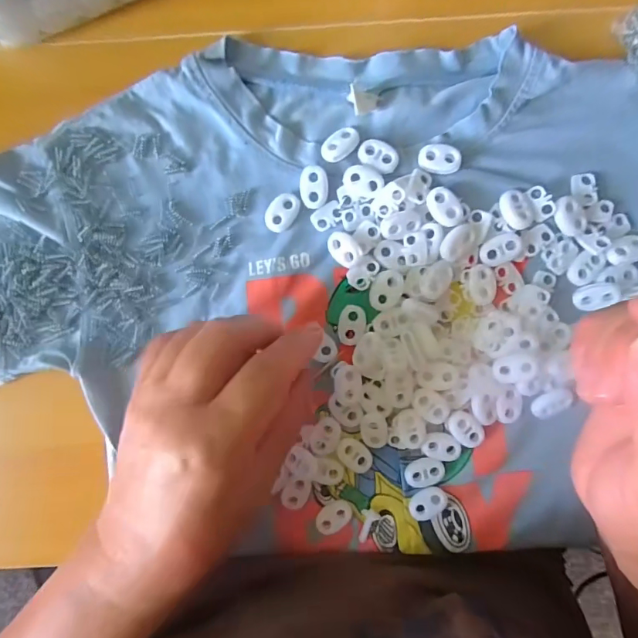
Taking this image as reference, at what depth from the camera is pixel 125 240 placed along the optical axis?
243 millimetres

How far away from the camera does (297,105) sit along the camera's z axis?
0.24m

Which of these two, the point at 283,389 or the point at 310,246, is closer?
the point at 283,389

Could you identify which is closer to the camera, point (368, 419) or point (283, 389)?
point (283, 389)

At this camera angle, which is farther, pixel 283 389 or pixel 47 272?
pixel 47 272

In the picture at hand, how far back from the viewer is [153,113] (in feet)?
0.78

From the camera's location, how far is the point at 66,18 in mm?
228

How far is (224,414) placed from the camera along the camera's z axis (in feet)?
0.55

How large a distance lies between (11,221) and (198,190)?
0.11 m

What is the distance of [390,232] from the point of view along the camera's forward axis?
9.24 inches

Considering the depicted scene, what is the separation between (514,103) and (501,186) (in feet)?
0.14

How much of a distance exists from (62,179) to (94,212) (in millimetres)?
25

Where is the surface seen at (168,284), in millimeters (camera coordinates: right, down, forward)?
(-85, -19, 245)

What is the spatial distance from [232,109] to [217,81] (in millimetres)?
15

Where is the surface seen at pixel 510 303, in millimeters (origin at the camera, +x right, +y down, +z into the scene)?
(105, -8, 239)

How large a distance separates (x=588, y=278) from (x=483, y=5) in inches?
6.82

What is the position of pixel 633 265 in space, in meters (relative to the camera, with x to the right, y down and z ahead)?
(0.171, -0.029, 0.236)

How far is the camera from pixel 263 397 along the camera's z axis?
0.575ft

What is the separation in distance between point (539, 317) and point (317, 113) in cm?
16.5

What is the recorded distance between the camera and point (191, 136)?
24.0 centimetres

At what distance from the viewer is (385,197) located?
235 mm
